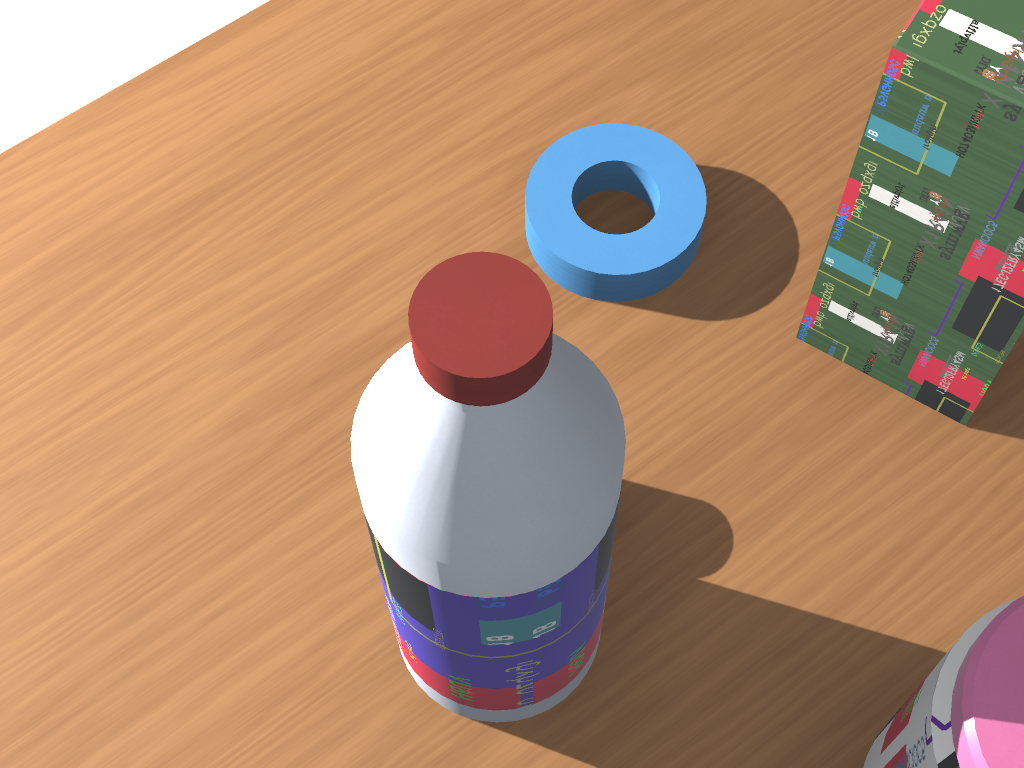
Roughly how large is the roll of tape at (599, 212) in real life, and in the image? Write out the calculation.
Actual size: about 6.5 cm
Edges: (525, 212), (705, 212)
Size in pixels = 705 - 525 = 180 px
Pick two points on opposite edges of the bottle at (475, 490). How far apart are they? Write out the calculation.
Actual size: about 6.4 cm
Edges: (365, 518), (624, 453)
Size in pixels = sqrt((624 - 365)^2 + (518 - 453)^2) = 267 px
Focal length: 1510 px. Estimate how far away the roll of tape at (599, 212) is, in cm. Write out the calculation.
Distance = focal length * actual size / size in pixels = 1510 * 6.5 / 180 = 54.5 cm
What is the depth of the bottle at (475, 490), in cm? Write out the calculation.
Distance = focal length * actual size / size in pixels = 1510 * 6.4 / 267 = 36.2 cm
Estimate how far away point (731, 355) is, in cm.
53.8
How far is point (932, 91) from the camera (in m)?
0.40
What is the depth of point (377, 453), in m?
0.35
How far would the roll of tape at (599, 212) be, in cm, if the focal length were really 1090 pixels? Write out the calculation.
Distance = focal length * actual size / size in pixels = 1090 * 6.5 / 180 = 39.4 cm
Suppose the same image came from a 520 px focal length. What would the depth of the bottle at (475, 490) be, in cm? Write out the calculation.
Distance = focal length * actual size / size in pixels = 520 * 6.4 / 267 = 12.5 cm
